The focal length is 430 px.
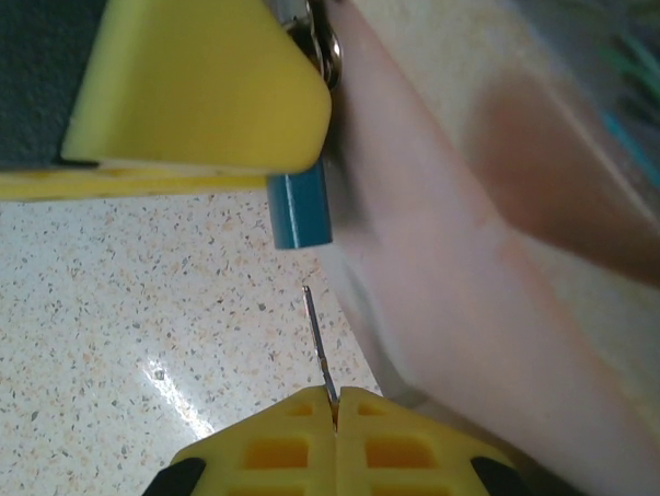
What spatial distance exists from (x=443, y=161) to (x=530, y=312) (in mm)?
23

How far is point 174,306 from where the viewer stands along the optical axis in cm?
22.1

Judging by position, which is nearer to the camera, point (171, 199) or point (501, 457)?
point (501, 457)

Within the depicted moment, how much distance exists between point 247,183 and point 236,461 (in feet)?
0.168

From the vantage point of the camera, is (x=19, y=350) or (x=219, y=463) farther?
(x=19, y=350)

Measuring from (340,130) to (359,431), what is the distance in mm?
56

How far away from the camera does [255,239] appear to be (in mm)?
220

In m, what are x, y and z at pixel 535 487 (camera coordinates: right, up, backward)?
(0.032, -0.038, -0.067)

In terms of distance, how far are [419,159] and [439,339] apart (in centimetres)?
3.3

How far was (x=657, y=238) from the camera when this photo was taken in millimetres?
37

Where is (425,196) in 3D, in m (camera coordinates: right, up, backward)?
(0.015, 0.008, -0.067)

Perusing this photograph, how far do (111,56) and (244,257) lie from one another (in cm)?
17.5

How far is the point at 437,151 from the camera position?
60 millimetres

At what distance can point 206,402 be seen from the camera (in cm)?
20.3

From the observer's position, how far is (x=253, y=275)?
0.215m

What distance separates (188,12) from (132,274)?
8.12 inches

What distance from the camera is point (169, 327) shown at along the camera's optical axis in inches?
8.59

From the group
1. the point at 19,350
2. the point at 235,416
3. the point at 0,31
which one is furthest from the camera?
the point at 19,350

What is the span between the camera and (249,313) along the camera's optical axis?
210mm

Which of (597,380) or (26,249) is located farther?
(26,249)

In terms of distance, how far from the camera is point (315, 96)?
0.229 ft

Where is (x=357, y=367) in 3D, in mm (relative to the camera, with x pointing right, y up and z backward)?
(12, -54, -192)

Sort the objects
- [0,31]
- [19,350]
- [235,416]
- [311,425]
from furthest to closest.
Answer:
[19,350]
[235,416]
[311,425]
[0,31]
